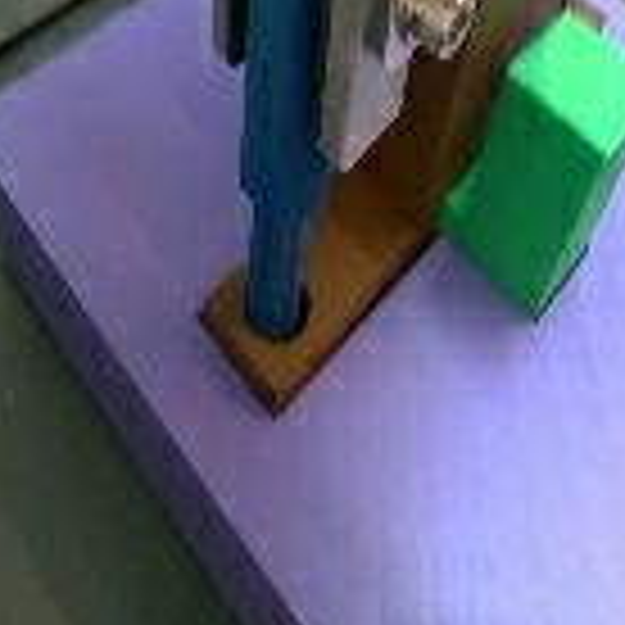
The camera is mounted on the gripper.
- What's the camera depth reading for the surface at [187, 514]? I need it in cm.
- ~21.2 cm
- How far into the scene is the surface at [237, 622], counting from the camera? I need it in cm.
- ~22.5 cm
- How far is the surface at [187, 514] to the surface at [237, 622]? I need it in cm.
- ~3.3 cm
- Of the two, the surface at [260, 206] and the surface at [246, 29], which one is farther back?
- the surface at [260, 206]
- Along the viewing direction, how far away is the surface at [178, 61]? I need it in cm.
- ~25.1 cm
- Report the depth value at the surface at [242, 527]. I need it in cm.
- ~18.2 cm
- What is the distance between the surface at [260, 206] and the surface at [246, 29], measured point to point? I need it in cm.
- ~3.4 cm
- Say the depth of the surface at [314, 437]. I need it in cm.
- ~19.5 cm
